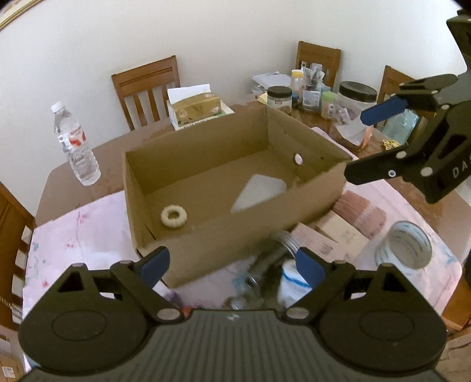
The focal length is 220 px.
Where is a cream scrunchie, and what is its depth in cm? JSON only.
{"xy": [179, 222], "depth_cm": 34.0}
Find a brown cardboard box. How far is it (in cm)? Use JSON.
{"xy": [198, 167], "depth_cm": 42.3}
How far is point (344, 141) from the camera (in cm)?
46.0
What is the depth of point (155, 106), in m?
1.169
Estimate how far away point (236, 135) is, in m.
0.416
